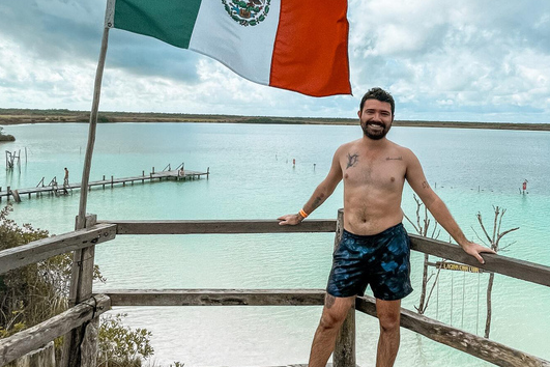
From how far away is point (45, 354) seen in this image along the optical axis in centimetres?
295

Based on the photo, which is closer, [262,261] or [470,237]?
[262,261]

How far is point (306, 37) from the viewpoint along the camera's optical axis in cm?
367

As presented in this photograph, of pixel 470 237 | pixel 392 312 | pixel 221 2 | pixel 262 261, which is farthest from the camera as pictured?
pixel 470 237

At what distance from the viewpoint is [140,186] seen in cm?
4129

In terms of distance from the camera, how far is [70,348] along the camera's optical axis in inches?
116

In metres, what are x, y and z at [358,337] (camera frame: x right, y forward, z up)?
(2.46, 12.89, -4.50)

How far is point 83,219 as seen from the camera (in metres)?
2.99

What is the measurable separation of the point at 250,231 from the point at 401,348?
10.9 metres

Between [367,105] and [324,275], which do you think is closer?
[367,105]

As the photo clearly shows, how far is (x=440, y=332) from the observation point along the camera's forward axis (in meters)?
2.71

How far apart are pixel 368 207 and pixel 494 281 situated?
1707 centimetres

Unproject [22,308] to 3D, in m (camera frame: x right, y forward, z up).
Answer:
(-5.29, 9.61, -2.63)

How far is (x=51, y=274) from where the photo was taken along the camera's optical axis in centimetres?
1103

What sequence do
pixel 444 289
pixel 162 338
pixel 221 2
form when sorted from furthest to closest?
1. pixel 444 289
2. pixel 162 338
3. pixel 221 2

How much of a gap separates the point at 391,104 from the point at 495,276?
1682 cm

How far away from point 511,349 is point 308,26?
2716 millimetres

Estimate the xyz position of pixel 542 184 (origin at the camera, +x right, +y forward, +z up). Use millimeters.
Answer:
(30553, 50516, -74)

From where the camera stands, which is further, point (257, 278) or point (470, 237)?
point (470, 237)

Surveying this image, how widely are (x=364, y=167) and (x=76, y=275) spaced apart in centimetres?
198

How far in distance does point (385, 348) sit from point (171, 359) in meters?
9.68

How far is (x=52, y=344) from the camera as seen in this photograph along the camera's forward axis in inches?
117

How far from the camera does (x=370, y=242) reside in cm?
274
